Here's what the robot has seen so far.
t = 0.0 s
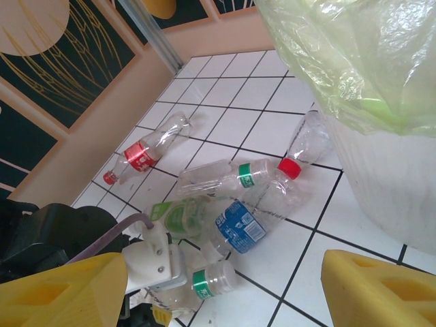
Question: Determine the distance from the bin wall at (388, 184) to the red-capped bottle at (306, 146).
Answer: About 23.6 centimetres

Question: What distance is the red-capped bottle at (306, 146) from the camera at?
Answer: About 44.7 centimetres

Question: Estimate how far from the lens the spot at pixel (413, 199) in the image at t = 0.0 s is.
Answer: About 21.2 centimetres

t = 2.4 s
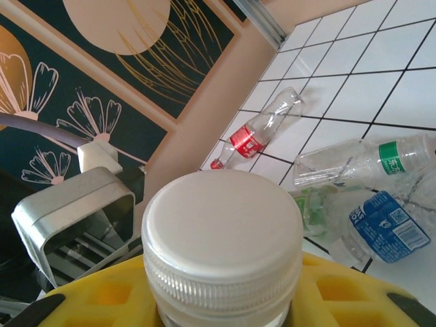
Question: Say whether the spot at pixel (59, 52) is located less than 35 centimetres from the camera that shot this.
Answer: No

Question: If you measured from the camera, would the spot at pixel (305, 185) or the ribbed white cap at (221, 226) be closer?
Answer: The ribbed white cap at (221, 226)

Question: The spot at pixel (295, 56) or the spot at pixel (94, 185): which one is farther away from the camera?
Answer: The spot at pixel (295, 56)

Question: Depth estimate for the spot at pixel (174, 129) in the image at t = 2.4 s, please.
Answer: About 77.1 centimetres

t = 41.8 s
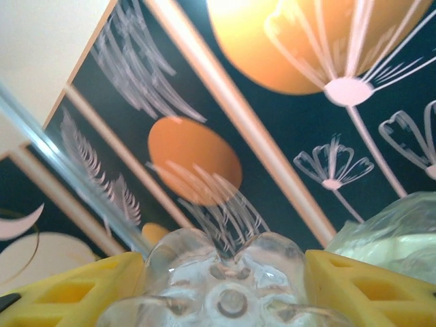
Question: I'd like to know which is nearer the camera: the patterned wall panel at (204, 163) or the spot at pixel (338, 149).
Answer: The spot at pixel (338, 149)

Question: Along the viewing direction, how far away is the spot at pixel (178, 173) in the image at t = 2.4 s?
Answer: About 80.1 centimetres

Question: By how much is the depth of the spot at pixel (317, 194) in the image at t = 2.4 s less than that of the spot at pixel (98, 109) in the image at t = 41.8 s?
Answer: 26.4 centimetres

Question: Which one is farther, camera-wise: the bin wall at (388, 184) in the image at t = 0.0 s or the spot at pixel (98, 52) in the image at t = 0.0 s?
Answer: The spot at pixel (98, 52) in the image at t = 0.0 s

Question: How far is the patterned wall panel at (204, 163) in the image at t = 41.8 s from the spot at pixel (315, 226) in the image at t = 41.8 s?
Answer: About 25.1 centimetres

